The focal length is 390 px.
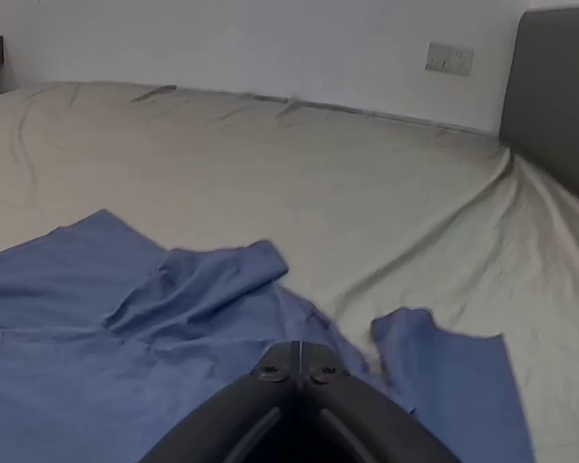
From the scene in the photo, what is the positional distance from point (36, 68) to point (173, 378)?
5.830 feet

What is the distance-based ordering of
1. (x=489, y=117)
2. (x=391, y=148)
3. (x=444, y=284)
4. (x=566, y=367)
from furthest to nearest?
(x=489, y=117), (x=391, y=148), (x=444, y=284), (x=566, y=367)

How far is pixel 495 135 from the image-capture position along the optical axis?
1351 millimetres

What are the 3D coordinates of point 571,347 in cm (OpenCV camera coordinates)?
(32.9, 14.7, 36.6)

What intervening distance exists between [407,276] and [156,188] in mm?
435

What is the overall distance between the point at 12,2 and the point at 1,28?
0.150m

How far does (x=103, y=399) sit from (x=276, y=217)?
37.8cm

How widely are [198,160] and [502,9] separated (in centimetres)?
122.8

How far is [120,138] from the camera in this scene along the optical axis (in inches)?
33.49

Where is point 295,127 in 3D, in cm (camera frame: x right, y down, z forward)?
(1.6, -29.5, 107.1)

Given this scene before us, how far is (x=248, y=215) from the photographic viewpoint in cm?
59.0

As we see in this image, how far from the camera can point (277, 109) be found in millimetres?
1234

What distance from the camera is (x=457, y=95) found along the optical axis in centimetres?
130.5

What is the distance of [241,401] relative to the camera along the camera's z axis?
0.270ft

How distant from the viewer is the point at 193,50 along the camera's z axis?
4.393 ft

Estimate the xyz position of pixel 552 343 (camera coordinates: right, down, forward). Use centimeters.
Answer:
(30.5, 14.0, 37.5)

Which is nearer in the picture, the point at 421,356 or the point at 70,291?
the point at 421,356

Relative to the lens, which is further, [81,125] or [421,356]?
[81,125]

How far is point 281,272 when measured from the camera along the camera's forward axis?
469mm

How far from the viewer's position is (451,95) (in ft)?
4.293

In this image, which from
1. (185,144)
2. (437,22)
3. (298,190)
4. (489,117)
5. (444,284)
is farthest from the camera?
(489,117)

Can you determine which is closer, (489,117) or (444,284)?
(444,284)

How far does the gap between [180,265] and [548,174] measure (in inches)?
39.81
